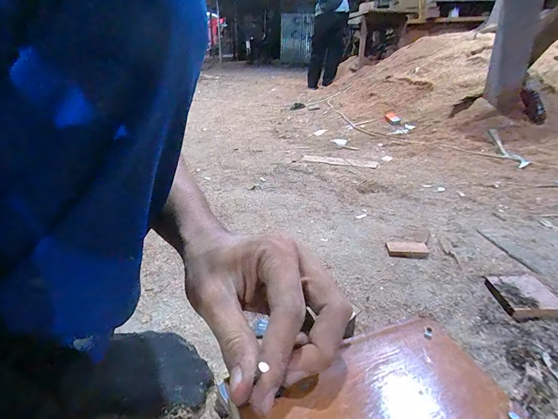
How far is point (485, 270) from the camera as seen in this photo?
572mm

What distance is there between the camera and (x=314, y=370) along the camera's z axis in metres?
0.16

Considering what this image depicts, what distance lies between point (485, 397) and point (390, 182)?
102.1cm

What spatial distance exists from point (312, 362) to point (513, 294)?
492 mm

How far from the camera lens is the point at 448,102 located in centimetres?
187.8

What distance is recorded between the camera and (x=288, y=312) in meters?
0.16

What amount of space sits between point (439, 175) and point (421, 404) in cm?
121.0

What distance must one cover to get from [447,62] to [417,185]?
182.5 cm

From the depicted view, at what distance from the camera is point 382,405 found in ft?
0.56

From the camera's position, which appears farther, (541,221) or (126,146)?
(541,221)

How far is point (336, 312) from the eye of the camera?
179 mm

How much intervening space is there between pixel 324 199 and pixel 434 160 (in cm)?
69.2

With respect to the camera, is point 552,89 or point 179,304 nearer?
point 179,304

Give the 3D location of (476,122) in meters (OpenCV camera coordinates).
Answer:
(1.074, -0.473, 1.705)

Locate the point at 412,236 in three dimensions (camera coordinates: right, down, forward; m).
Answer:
(0.298, 0.059, 0.704)

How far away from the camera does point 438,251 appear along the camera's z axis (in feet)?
2.09

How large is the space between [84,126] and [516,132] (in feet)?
5.86

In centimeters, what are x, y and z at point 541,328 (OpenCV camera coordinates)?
(37.5, 17.0, 44.9)

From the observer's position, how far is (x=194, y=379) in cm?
35.5

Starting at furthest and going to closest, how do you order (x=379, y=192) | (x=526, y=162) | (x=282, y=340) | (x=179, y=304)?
1. (x=526, y=162)
2. (x=379, y=192)
3. (x=179, y=304)
4. (x=282, y=340)

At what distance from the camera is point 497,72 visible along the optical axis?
1.92 metres

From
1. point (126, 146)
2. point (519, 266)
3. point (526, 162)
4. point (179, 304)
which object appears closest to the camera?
point (126, 146)

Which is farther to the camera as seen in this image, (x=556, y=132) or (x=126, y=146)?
(x=556, y=132)
